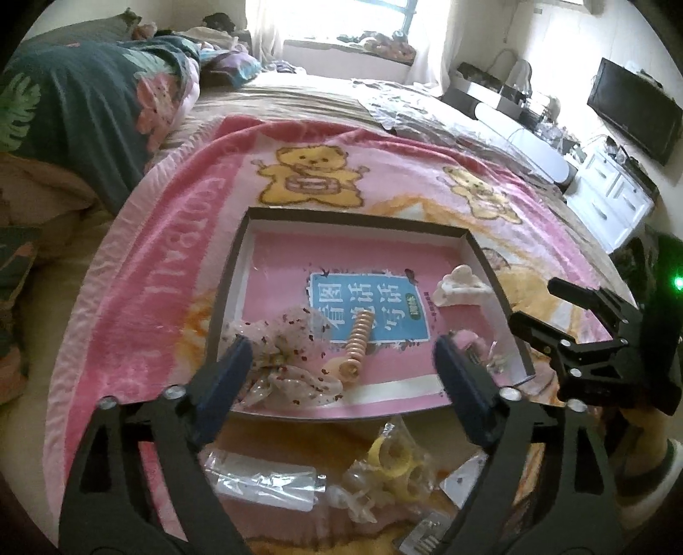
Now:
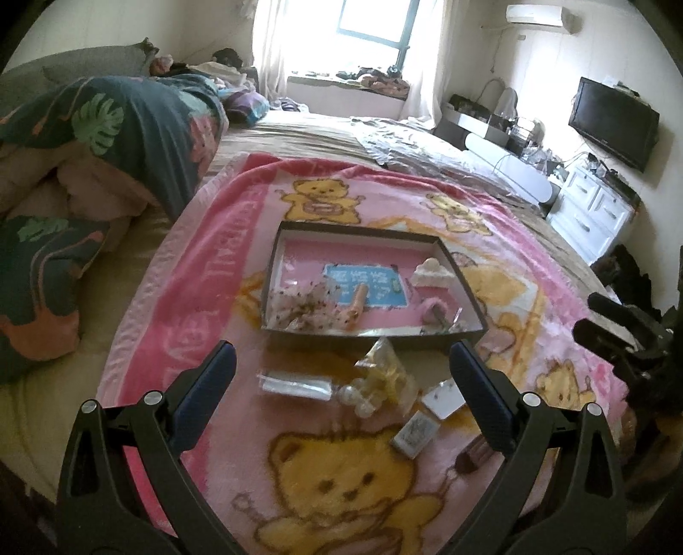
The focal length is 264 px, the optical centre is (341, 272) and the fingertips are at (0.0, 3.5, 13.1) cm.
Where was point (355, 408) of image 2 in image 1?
[349, 512]
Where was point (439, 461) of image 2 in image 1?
out of view
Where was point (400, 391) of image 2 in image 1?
[413, 487]
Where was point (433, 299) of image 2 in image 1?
[466, 334]
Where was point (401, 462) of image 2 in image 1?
out of view
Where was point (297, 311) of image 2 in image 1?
[263, 366]
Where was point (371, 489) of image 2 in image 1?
out of view
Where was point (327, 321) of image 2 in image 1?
[307, 391]
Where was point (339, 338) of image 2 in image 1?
[326, 421]
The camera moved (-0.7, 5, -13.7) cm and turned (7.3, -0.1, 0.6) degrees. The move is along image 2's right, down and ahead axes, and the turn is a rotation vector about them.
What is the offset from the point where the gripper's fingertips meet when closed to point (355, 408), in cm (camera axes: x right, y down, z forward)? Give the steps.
Same point in image 1: (349, 512)
Lens distortion: too large to triangulate
Depth by eye ≈ 24.5 cm
Right of the camera ≈ 1.5 cm
Down from the camera ≈ 14.0 cm
From the fingertips = (right, down, depth) - fingertips = (1.5, 14.0, 24.5) - (0.0, 3.5, 13.1) = (1.5, 10.5, 11.4) cm
Between the fingers? no
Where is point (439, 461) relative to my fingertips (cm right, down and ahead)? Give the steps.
Same point in image 1: out of view, so can't triangulate
Depth by eye ≈ 20.9 cm
Right of the camera ≈ 10.3 cm
Down from the camera ≈ 19.9 cm
From the fingertips = (right, down, depth) - fingertips = (10.3, 19.9, 20.9) - (0.0, 3.5, 13.1) = (10.3, 16.4, 7.8) cm
Between the fingers? no
